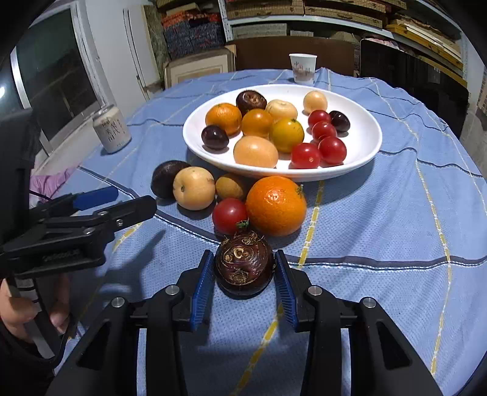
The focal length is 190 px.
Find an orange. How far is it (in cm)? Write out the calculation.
Pixel: (276, 202)
Edges: (245, 206), (306, 206)
Size in the image = 306 - 245 = 61 px
Real size ~ 4.2 cm
Distance = focal length * real size / size in the image = 190 * 4.2 / 61 = 13.1 cm
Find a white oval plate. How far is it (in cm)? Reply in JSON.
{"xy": [362, 142], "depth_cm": 18.3}
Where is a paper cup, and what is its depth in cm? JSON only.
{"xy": [303, 63], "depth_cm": 34.6}
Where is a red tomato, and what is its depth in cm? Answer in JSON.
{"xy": [305, 154], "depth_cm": 15.5}
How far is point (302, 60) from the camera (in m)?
0.340
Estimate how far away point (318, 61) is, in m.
0.879
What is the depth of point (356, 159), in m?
0.166
